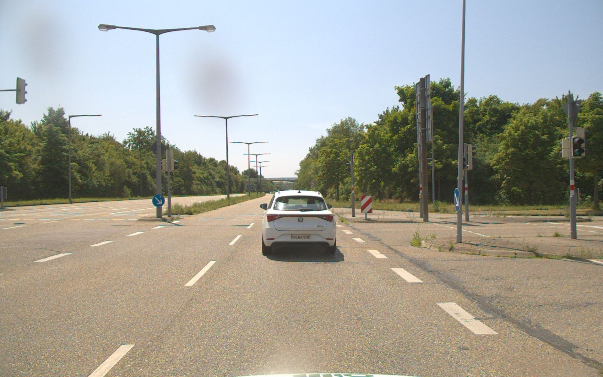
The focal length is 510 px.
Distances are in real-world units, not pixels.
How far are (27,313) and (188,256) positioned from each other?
206 inches

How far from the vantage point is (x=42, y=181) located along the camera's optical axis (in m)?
55.8

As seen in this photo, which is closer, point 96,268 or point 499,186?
point 96,268

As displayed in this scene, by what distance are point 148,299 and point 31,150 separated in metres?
58.7

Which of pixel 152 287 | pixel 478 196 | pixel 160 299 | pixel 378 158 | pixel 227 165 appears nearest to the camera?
pixel 160 299

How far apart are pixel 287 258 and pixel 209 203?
29.0m

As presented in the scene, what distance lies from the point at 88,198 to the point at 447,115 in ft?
132

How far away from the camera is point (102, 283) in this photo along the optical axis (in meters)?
8.20

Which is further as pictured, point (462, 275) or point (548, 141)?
point (548, 141)

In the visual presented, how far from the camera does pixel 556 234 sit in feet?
53.2

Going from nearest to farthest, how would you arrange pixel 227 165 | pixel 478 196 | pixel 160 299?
pixel 160 299 → pixel 478 196 → pixel 227 165

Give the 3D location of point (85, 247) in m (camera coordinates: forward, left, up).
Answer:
(13.12, 5.72, -1.53)

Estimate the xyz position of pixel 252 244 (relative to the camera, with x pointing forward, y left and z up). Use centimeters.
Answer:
(1399, 150, -154)

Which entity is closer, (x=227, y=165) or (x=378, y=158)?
(x=378, y=158)

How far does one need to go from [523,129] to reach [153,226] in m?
31.5

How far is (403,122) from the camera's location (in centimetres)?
4730

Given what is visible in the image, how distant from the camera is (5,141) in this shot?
4879cm

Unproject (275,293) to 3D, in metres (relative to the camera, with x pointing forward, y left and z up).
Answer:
(7.42, 0.45, -1.51)

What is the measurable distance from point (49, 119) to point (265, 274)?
235ft

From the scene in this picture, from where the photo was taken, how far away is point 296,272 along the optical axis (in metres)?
9.13

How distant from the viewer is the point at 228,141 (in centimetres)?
5463

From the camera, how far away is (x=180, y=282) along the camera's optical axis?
8.18m

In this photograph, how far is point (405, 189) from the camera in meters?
52.5
